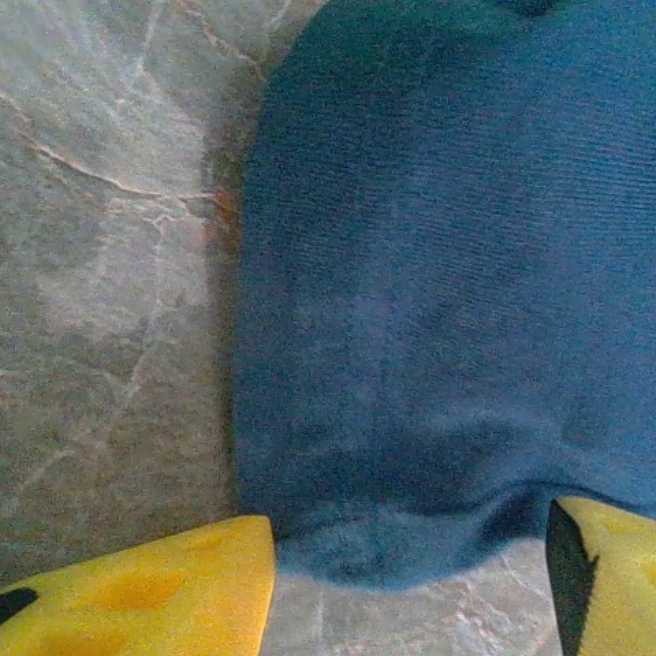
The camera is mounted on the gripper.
[request] pointing at the navy cloth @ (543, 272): required horizontal and vertical move
Reply in plain English.
[reply] 26 millimeters to the right and 36 millimeters up, then it's aligned.
[request] how far forward along the gripper's axis is the navy cloth relative to the finger tips
Tell me briefly.
[reply] 33 millimeters in the pointing direction.
